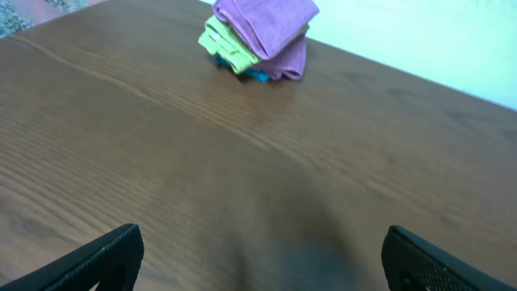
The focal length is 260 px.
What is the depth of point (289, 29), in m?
0.37
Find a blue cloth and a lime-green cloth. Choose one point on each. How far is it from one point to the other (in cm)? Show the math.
Blue cloth: pixel (258, 75), depth ~ 42.9 cm
Lime-green cloth: pixel (222, 44), depth ~ 38.3 cm
Gap in the image plane ~ 6.2 cm
Depth gap = 42.9 - 38.3 = 4.6 cm
Distance = sqrt(gap in the image plane**2 + depth gap**2) = sqrt(6.2**2 + 4.6**2) = 7.7 cm
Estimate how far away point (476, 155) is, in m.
0.40
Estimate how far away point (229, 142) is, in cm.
33.6
